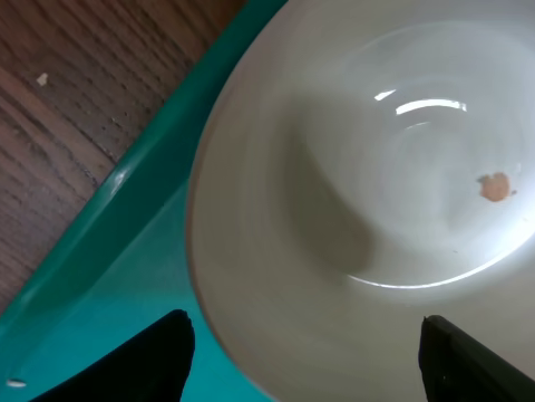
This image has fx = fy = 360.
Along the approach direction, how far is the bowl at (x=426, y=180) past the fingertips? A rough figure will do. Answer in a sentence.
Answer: Along the tool axis, the bowl at (x=426, y=180) sits beyond the tool tip by 3 centimetres.
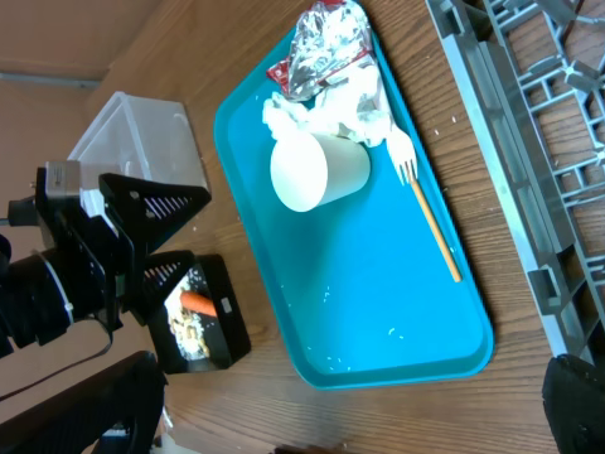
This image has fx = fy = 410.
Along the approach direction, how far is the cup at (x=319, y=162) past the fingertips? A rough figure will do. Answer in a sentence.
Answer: Along the tool axis, the cup at (x=319, y=162) sits beyond the tool tip by 29 centimetres.
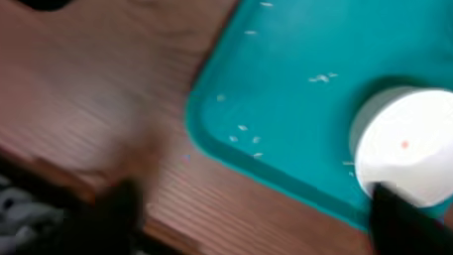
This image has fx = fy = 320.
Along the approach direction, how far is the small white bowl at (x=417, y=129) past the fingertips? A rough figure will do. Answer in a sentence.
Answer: Along the tool axis, the small white bowl at (x=417, y=129) sits beyond the tool tip by 20 centimetres.
